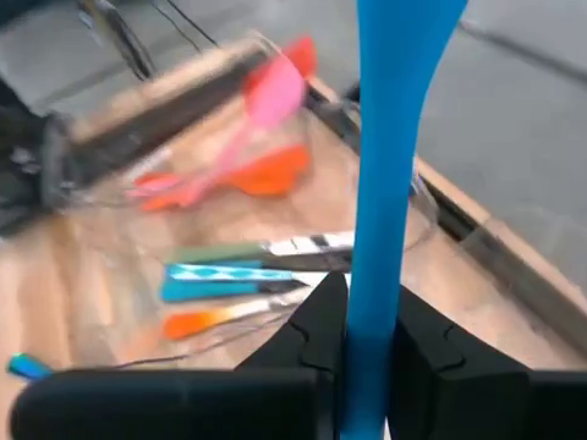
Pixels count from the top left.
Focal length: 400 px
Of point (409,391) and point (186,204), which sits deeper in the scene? point (186,204)
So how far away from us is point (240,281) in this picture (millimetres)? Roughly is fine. 380 mm
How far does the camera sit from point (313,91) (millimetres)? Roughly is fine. 506 mm
